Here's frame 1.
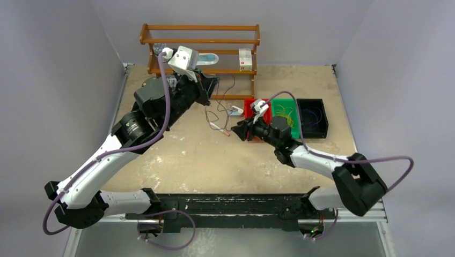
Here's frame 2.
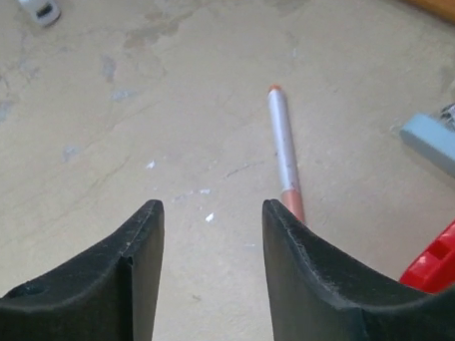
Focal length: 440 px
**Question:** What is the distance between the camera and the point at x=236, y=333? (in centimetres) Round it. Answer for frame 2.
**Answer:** 28 cm

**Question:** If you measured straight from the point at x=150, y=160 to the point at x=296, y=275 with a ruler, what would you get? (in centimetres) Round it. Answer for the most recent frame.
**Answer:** 28 cm

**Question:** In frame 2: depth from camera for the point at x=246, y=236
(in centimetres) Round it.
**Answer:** 30 cm

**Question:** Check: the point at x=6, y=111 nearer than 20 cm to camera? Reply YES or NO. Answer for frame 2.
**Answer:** NO

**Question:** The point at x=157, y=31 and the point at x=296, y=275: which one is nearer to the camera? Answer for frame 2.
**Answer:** the point at x=296, y=275

